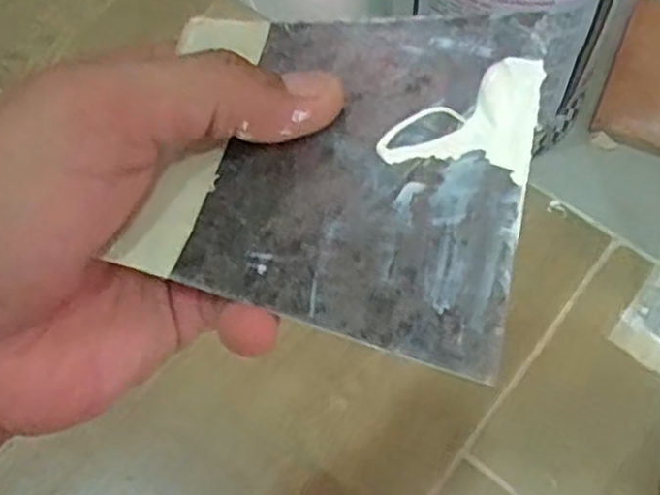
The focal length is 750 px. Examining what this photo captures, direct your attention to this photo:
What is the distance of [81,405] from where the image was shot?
0.640 ft

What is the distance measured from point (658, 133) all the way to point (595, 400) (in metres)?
0.225

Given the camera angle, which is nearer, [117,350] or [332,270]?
[332,270]

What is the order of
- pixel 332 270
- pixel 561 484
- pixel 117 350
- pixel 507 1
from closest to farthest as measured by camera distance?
pixel 332 270 < pixel 117 350 < pixel 507 1 < pixel 561 484

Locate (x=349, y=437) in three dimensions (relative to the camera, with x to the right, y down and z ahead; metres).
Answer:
(0.013, 0.132, 0.524)

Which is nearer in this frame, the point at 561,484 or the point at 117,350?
the point at 117,350

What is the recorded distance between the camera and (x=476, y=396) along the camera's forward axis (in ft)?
1.727

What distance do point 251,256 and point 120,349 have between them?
4.9cm

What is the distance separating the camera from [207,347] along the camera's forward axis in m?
0.558

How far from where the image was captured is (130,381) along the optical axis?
20.3 cm

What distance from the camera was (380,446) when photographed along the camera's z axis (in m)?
0.522

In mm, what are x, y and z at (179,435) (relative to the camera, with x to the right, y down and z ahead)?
(-106, 132, 532)

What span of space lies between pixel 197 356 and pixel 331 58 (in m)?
0.387

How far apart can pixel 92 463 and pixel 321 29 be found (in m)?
0.406

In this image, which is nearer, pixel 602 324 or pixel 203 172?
pixel 203 172

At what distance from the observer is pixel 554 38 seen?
18.40 inches

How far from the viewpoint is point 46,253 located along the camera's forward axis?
17.1 cm

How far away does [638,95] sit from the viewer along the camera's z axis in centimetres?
60.1

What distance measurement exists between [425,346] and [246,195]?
0.198 feet

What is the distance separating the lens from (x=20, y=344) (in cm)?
17.9

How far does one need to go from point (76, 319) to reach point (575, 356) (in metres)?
0.427

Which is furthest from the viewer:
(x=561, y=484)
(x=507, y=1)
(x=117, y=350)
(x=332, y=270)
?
(x=561, y=484)

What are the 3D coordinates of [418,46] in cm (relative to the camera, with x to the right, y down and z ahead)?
(2.4, -5.5, 20.6)
